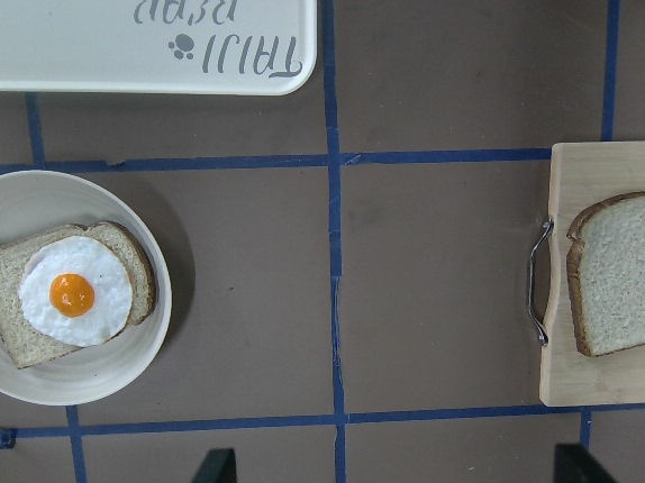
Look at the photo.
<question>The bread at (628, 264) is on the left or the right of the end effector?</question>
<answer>right</answer>
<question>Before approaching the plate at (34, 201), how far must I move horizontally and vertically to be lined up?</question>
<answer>left by 27.4 cm and up by 8.3 cm</answer>
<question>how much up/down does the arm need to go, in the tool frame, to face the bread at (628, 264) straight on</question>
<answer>up by 3.0 cm</answer>
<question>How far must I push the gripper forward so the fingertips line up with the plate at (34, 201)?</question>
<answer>roughly 27.8 cm</answer>
